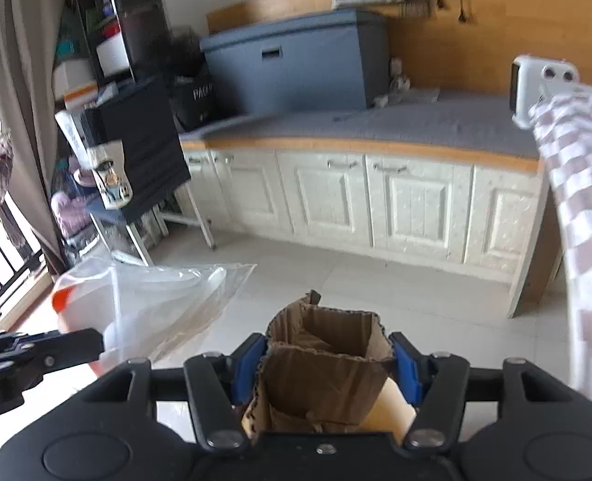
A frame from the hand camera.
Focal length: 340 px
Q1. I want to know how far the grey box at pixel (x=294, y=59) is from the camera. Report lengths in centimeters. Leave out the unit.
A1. 116.5

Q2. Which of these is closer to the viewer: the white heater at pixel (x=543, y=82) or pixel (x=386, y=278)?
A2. white heater at pixel (x=543, y=82)

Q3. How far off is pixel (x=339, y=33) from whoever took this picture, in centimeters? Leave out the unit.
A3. 102.3

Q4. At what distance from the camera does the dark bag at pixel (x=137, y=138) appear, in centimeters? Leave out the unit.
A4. 110.6

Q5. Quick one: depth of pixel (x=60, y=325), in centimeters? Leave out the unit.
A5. 14.9

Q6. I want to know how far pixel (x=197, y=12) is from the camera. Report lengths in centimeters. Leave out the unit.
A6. 154.5

